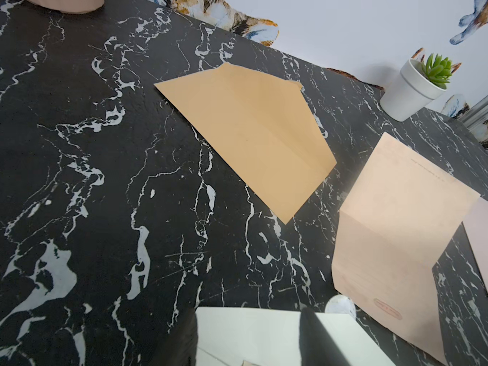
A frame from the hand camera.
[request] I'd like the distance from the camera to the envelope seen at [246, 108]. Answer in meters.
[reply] Approximately 0.333 meters.
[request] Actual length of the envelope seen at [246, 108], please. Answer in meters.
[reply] About 0.215 meters, I think.
